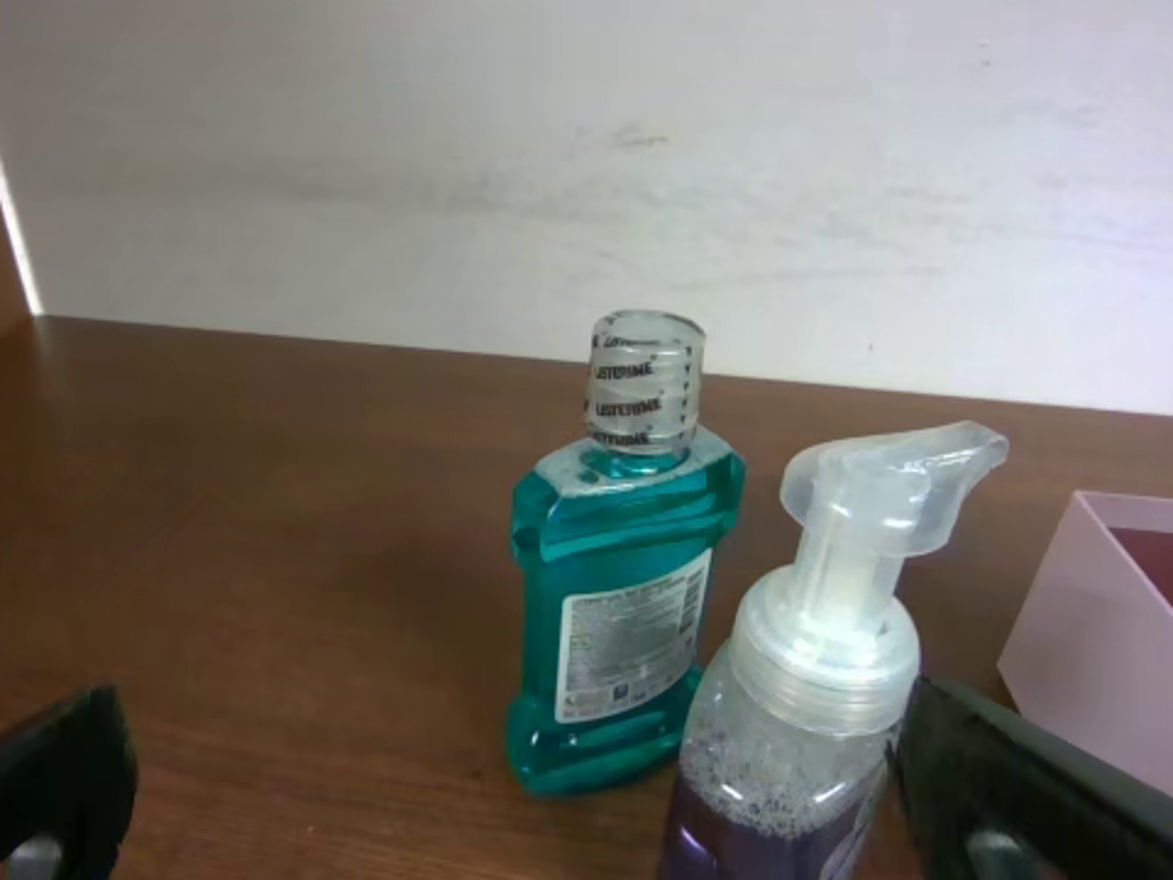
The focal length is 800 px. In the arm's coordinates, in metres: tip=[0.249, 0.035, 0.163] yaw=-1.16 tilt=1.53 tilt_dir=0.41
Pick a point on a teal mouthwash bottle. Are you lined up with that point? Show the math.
Teal mouthwash bottle: pixel (626, 499)
Spot straight below the gripper: below the picture
Error right in the picture: about 0.031 m
Error up in the picture: about 0.123 m
Picture right, in the arm's axes = (cos(yaw), sin(yaw)) = (cos(-1.16), sin(-1.16)) = (0.399, -0.917)
Picture up, in the arm's axes = (-sin(yaw), cos(yaw)) = (0.917, 0.399)
Move = error right * picture right + error up * picture up = 0.031 * (0.399, -0.917) + 0.123 * (0.917, 0.399) = (0.125, 0.021) m
New position = tip + move = (0.249, 0.035) + (0.125, 0.021) = (0.374, 0.056) m
Length of the move = sqrt(0.125^2 + 0.021^2) = 0.127 m
Lined up (within 0.02 m)? 0.127 >= 0.02, so no
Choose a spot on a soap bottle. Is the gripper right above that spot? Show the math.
Soap bottle: pixel (800, 700)
Spot straight below the gripper: below the picture
Error right in the picture: about 0.063 m
Error up in the picture: about 0.059 m
Picture right, in the arm's axes = (cos(yaw), sin(yaw)) = (cos(-1.16), sin(-1.16)) = (0.399, -0.917)
Picture up, in the arm's axes = (-sin(yaw), cos(yaw)) = (0.917, 0.399)
Move = error right * picture right + error up * picture up = 0.063 * (0.399, -0.917) + 0.059 * (0.917, 0.399) = (0.079, -0.034) m
New position = tip + move = (0.249, 0.035) + (0.079, -0.034) = (0.328, 0.001) m
Length of the move = sqrt(0.079^2 + (-0.034)^2) = 0.086 m
Lined up (within 0.02 m)? 0.086 >= 0.02, so no
